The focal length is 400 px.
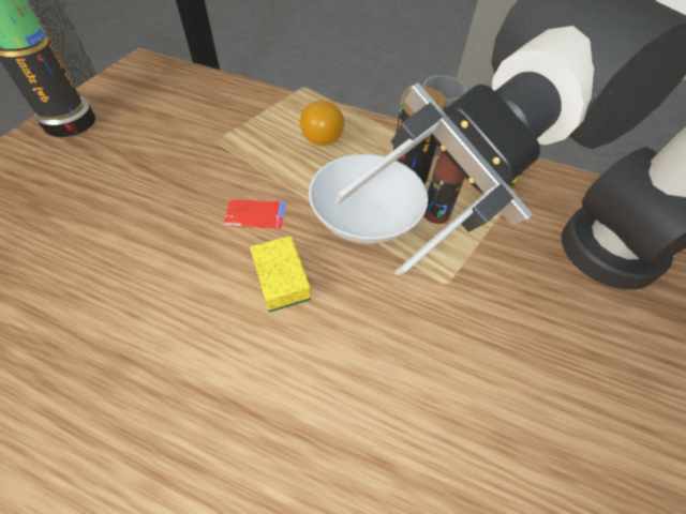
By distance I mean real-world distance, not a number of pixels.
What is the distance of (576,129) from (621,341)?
1.043 ft

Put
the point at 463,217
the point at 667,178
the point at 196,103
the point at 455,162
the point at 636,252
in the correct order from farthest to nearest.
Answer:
the point at 196,103 > the point at 636,252 > the point at 667,178 > the point at 455,162 > the point at 463,217

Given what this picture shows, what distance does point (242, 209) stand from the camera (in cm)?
59.9

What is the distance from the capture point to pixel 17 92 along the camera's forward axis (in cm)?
204.5

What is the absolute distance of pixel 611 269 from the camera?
1.693ft

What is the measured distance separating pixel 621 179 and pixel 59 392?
0.694 metres

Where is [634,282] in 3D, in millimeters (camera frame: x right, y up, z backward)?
(381, -33, -517)

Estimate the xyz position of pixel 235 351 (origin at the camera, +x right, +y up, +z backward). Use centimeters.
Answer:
(-12.7, -11.2, -46.6)

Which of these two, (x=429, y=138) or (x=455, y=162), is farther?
(x=429, y=138)

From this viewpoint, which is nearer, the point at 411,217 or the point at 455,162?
the point at 455,162

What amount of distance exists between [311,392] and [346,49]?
96.27 inches

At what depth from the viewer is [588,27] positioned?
0.288 metres

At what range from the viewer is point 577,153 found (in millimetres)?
1907

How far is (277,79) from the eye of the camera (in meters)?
2.202

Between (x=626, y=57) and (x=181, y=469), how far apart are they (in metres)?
0.510

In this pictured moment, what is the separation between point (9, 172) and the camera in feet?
2.065

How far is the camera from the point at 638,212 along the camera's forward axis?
46.8 cm
